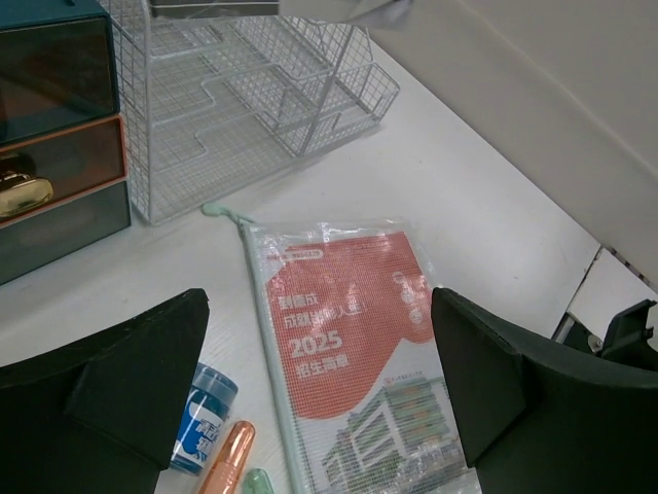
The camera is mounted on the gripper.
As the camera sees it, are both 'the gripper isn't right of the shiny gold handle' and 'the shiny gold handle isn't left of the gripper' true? no
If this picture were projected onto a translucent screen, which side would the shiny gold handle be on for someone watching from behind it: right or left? right
